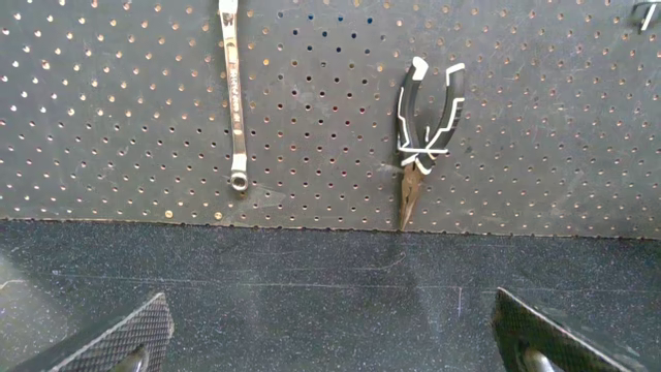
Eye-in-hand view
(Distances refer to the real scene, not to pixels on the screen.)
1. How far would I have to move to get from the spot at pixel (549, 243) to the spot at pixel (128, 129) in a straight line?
~0.454 m
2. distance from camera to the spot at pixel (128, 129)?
~0.319 m
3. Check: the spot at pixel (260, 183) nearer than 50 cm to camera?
Yes
